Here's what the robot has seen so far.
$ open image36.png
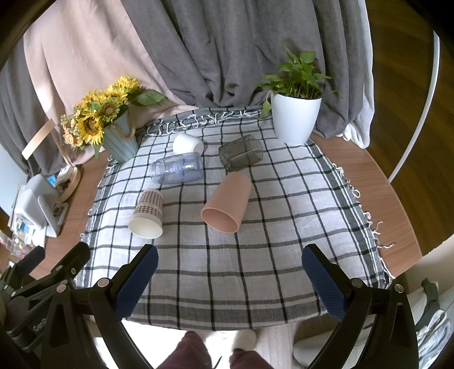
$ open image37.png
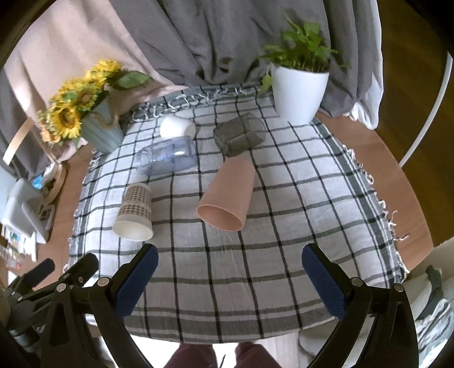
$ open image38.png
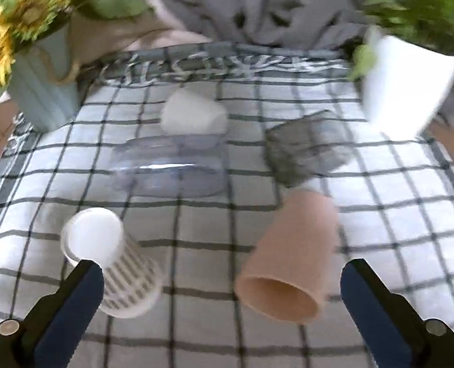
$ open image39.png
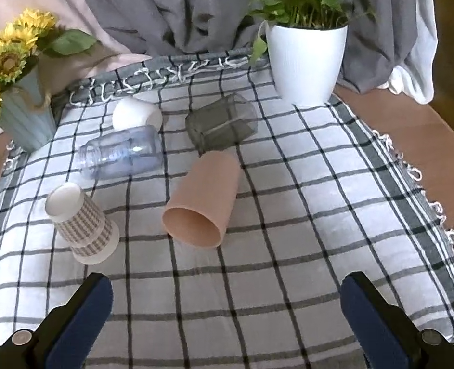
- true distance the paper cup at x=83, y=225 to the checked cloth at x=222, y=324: 18.8 centimeters
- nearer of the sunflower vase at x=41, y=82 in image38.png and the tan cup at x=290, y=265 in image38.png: The tan cup
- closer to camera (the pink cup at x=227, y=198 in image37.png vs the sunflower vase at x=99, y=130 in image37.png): The pink cup
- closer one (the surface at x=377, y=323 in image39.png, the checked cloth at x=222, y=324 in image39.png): The surface at x=377, y=323 in image39.png
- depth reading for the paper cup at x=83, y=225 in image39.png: 30.7 centimeters
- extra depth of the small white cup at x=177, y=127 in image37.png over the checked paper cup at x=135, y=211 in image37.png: 10.0 centimeters
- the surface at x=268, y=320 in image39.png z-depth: 28.1 centimeters
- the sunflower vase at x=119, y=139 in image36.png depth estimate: 44.3 centimeters
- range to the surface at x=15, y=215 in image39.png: 40.9 centimeters
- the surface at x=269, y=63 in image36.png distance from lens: 44.0 centimeters
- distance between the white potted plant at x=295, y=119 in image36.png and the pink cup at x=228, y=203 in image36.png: 28.4 centimeters
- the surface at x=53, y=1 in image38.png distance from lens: 27.2 centimeters
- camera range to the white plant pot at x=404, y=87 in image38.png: 34.2 centimeters
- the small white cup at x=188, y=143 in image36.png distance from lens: 42.9 centimeters
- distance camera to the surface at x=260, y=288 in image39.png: 30.6 centimeters
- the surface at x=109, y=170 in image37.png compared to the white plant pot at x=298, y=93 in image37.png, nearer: The white plant pot at x=298, y=93 in image37.png
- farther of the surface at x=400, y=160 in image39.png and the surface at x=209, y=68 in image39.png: The surface at x=209, y=68 in image39.png
